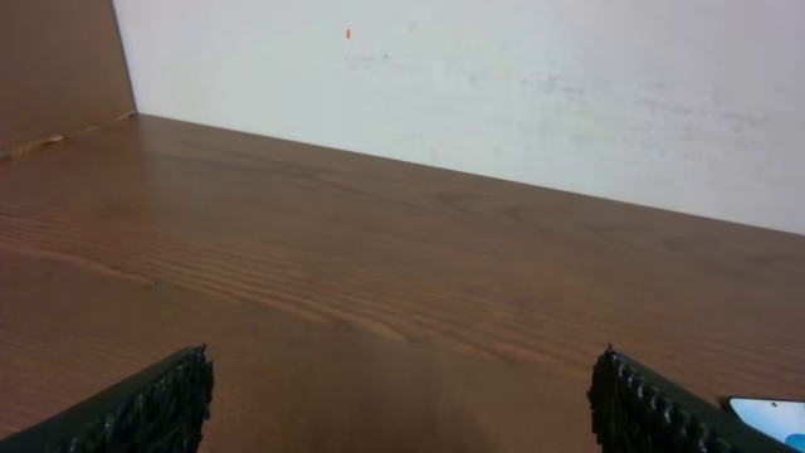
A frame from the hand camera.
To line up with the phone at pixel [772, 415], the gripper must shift right.
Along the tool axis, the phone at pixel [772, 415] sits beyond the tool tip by 13 centimeters.
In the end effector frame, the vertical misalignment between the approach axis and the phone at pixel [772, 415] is 18 centimeters down.
